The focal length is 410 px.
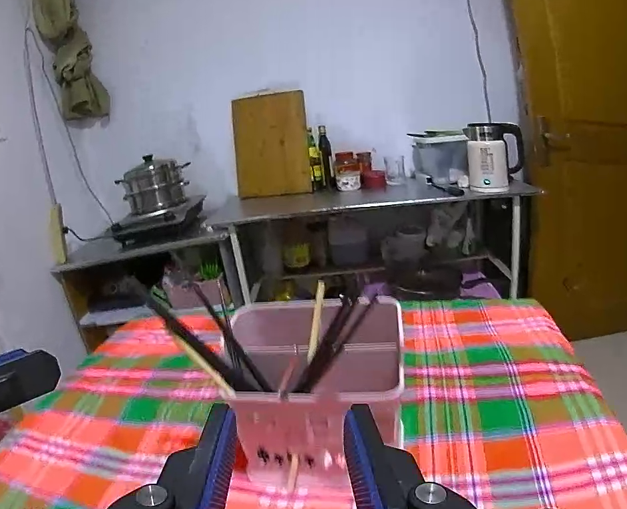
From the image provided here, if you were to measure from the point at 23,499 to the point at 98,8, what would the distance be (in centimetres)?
201.7

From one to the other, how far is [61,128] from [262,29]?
95.4cm

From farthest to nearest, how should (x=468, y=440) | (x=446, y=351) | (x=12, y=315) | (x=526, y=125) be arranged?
(x=526, y=125), (x=12, y=315), (x=446, y=351), (x=468, y=440)

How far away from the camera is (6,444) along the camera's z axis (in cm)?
39.1

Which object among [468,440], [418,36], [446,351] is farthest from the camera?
[418,36]

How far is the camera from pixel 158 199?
147.8 centimetres

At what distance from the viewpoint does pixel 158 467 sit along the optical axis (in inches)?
14.09

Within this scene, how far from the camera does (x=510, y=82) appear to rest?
5.266 ft

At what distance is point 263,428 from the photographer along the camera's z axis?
315 mm

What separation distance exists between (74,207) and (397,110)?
1.443m

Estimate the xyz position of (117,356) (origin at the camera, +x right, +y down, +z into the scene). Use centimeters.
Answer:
(-32.0, 16.1, 60.0)

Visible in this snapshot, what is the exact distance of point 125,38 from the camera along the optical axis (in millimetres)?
1566

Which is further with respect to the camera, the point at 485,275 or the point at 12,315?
the point at 485,275

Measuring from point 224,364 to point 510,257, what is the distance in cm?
141.3

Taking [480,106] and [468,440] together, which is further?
[480,106]

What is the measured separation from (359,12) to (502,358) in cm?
161.3

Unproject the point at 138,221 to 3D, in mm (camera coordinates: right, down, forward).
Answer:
(-634, -136, 1406)

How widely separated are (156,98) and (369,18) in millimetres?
996

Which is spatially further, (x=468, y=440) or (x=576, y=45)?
(x=576, y=45)

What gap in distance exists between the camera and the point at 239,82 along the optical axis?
165.9cm

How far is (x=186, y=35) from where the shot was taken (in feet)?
5.197

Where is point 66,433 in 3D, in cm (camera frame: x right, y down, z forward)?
(-31.4, 21.9, 41.5)

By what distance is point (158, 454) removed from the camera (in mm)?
376
